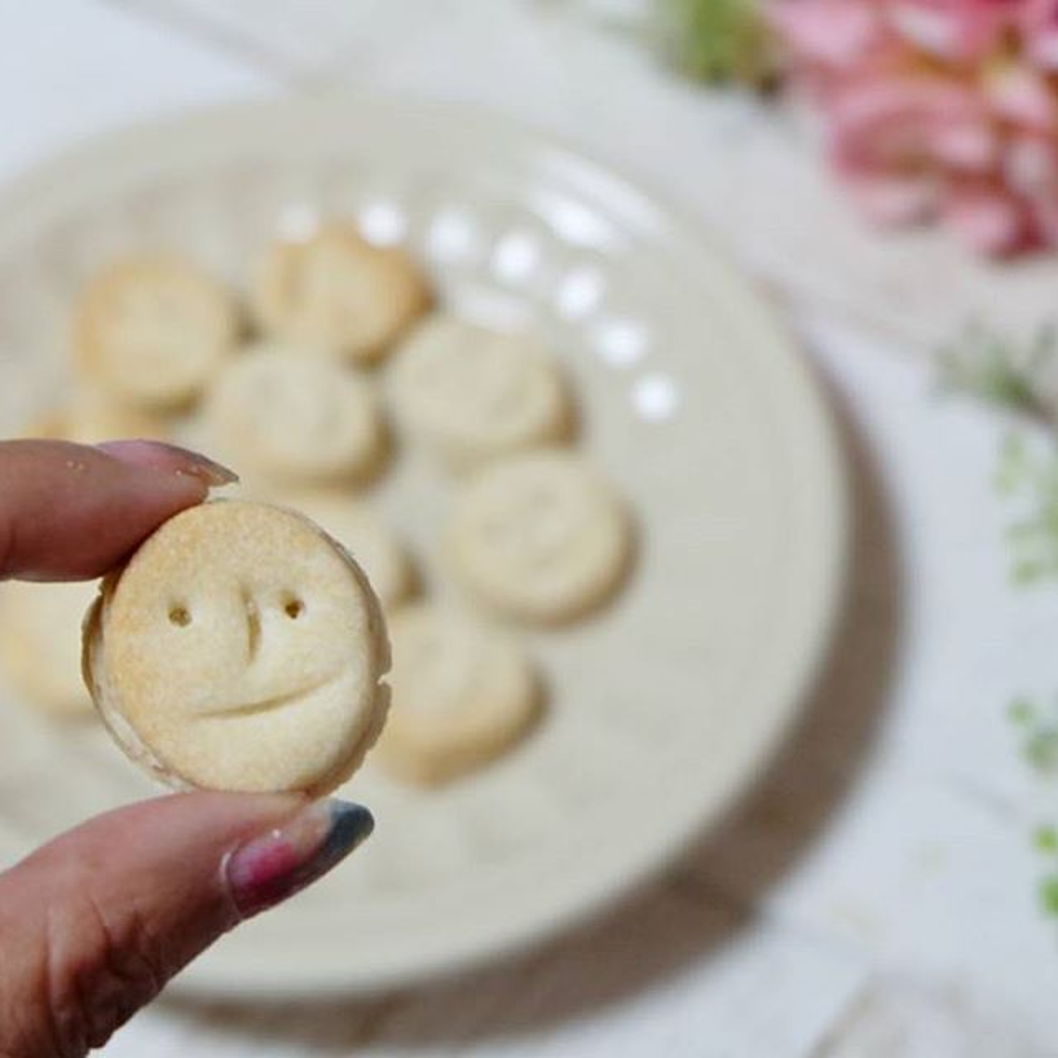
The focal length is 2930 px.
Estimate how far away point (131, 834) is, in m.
0.327
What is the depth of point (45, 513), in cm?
34.1
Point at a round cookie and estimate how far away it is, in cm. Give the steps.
Position in the image: (240, 653)
Endpoints: (104, 584), (382, 723)
Size in the image = sqrt((382 - 104)^2 + (723 - 584)^2) = 311 px
Physical size: about 3.5 cm
Distance = focal length * physical size / size in the image = 2930 * 3.5 / 311 = 33.0 cm
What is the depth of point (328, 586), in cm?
33.0
